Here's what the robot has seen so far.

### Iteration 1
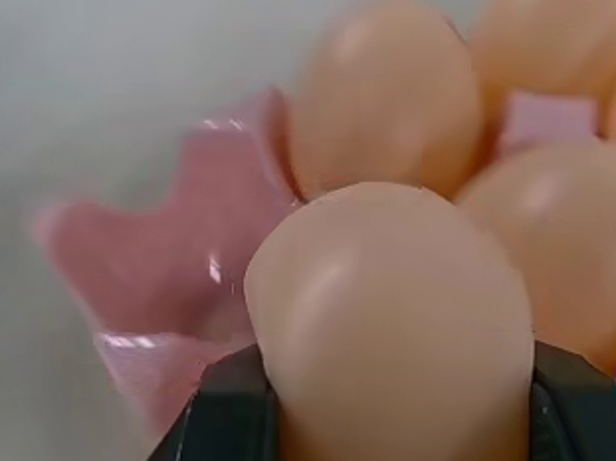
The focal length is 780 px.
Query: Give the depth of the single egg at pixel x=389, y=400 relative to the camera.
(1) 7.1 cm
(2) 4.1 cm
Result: 1
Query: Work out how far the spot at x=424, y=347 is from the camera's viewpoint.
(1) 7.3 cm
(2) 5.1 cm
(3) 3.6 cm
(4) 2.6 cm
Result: 1
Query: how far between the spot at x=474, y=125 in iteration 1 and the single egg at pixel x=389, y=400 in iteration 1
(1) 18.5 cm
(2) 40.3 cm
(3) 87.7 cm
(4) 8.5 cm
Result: 4

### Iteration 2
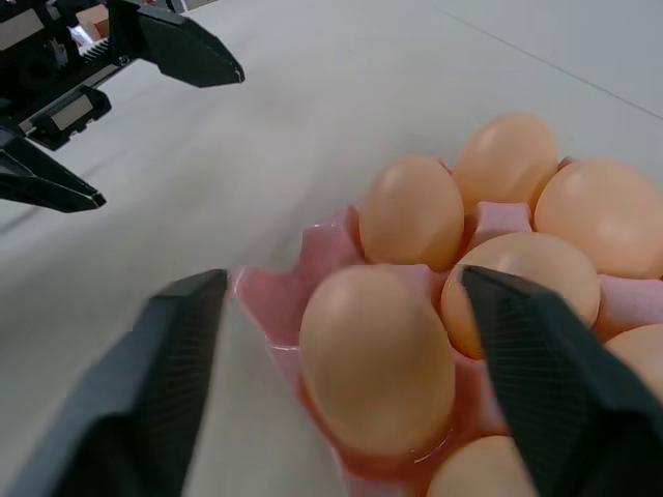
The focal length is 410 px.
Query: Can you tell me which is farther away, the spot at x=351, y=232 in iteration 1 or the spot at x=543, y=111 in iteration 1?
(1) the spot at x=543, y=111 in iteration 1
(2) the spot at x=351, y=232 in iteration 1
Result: 1
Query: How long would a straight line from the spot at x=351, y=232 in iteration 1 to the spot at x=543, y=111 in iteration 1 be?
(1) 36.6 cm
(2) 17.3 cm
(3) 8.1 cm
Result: 3
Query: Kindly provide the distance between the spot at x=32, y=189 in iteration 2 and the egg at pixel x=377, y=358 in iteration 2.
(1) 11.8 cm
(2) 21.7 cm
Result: 1
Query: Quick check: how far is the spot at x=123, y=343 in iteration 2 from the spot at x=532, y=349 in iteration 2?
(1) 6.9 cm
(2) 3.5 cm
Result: 1
